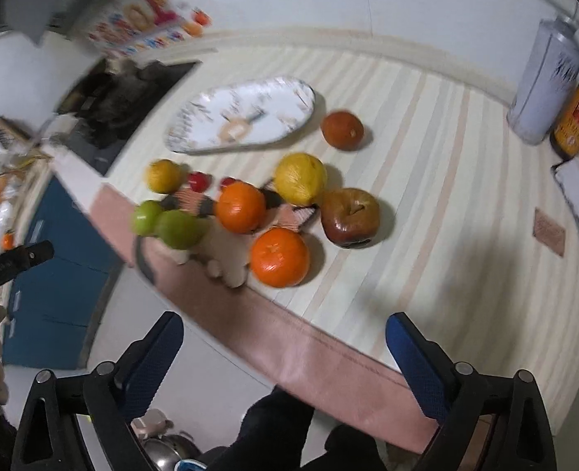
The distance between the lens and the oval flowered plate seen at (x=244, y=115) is forty centimetres.
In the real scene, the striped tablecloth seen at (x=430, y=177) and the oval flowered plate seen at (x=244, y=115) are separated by thirty-one centimetres, point to point.
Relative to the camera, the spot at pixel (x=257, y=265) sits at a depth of twenty-six centimetres.
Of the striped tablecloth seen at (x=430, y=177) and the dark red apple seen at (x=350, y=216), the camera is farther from the striped tablecloth.
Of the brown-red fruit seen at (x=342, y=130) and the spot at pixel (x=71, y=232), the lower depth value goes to the brown-red fruit seen at (x=342, y=130).
